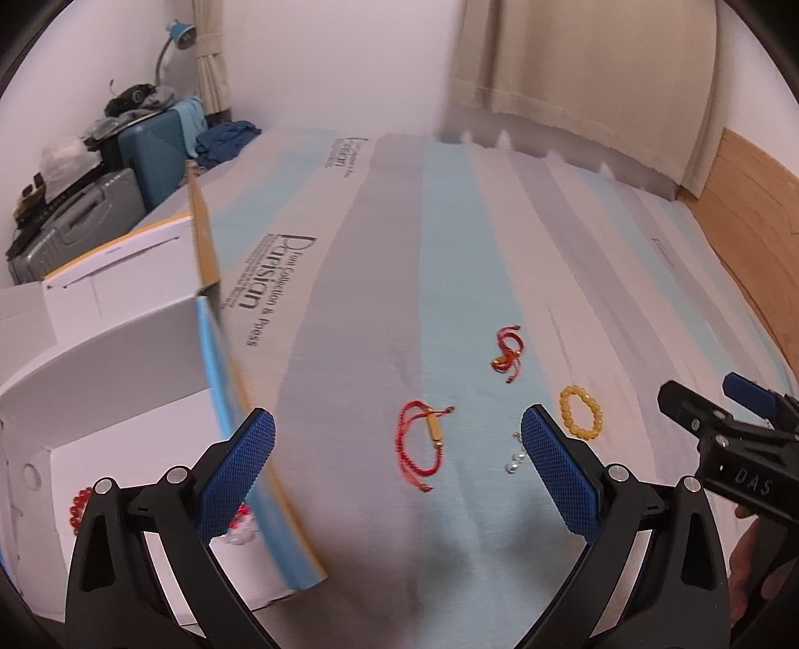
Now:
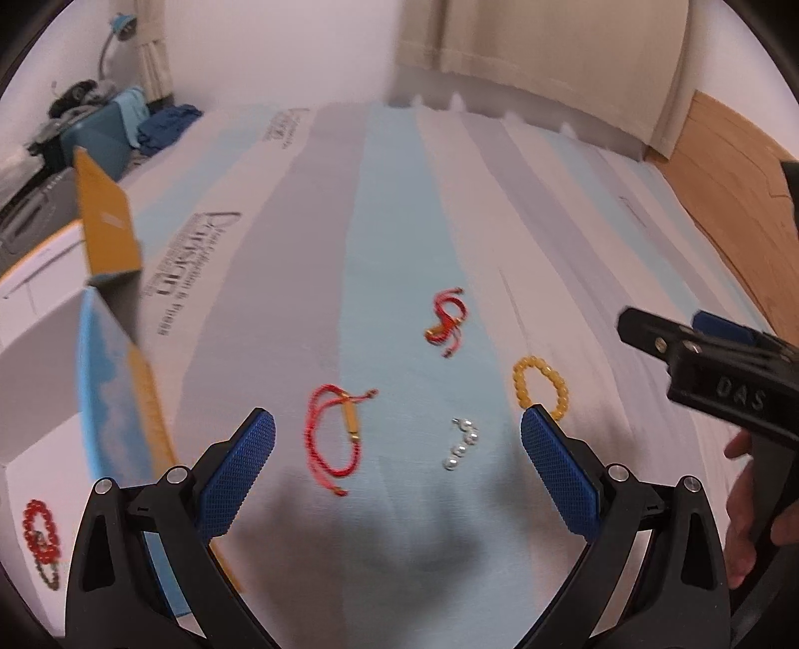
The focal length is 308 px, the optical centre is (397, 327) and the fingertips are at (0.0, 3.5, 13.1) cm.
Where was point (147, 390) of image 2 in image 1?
[242, 395]
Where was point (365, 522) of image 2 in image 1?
[443, 514]
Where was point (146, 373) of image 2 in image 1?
[238, 379]
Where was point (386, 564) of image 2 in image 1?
[458, 550]
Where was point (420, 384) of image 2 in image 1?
[488, 403]
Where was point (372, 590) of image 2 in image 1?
[445, 571]
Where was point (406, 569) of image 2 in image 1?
[474, 554]
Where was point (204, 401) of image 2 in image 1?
[300, 408]
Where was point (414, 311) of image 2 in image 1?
[481, 342]
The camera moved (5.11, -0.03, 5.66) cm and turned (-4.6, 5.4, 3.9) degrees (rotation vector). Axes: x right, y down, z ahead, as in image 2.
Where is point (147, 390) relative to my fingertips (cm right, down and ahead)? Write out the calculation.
Same point in image 1: (242, 395)
Lens distortion: too large to triangulate
Depth by eye ≈ 19.9 cm
Right of the camera ≈ -22.0 cm
Down from the camera ≈ 5.5 cm
Offset = (right, down, depth) - fingertips = (-22.0, 5.5, 19.9) - (0.0, 3.5, 13.1) = (-22.0, 2.0, 6.8) cm
If I closed now, would that point be between the fingertips? no
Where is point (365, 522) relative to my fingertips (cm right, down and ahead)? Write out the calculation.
Same point in image 1: (443, 514)
Lens distortion: too large to triangulate
Depth by eye ≈ 18.7 cm
Right of the camera ≈ -2.3 cm
Down from the camera ≈ 14.0 cm
Offset = (right, down, depth) - fingertips = (-2.3, 14.0, 18.7) - (0.0, 3.5, 13.1) = (-2.3, 10.5, 5.6) cm
If I closed now, would that point be between the fingertips? no
